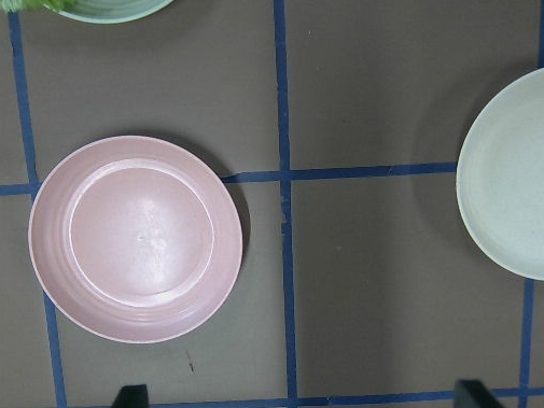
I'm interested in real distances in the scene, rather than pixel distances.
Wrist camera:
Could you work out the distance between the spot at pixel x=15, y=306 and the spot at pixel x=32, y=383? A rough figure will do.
9 cm or so.
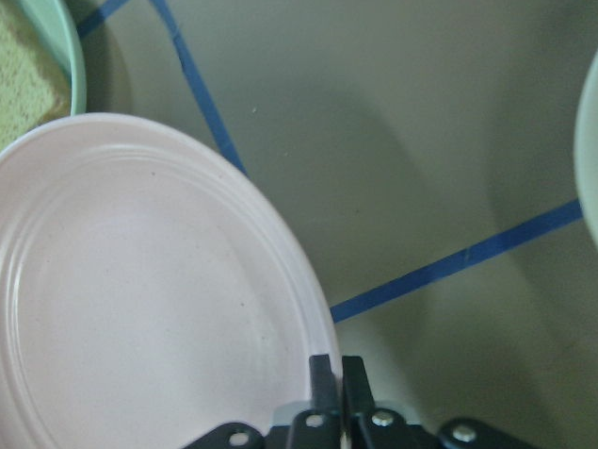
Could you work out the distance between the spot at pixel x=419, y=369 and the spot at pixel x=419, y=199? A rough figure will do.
10 cm or so.
